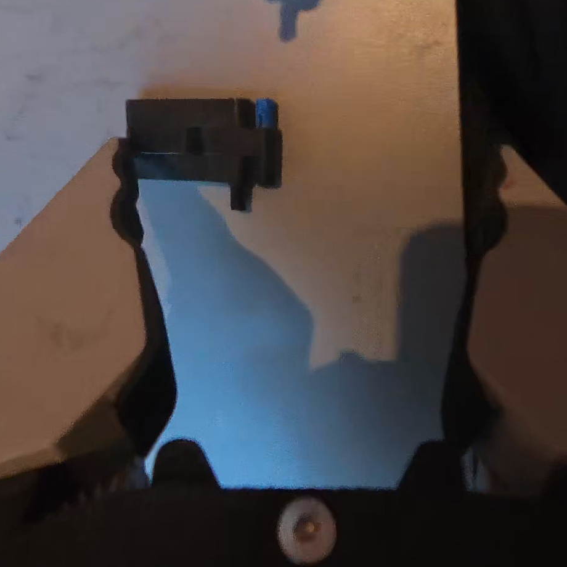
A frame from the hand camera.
The 3D distance between the spot at (391, 232) and the spot at (376, 455) comes to 7 cm.
Between the spot at (359, 112) and the spot at (378, 242), the distance is 4 cm.
Relative to the camera, the spot at (391, 232) sits at a depth of 14 cm.
The image puts the spot at (378, 242) at a depth of 14 cm.
Of the two, the spot at (376, 455) and the spot at (65, 299), the one nearest the camera is the spot at (65, 299).
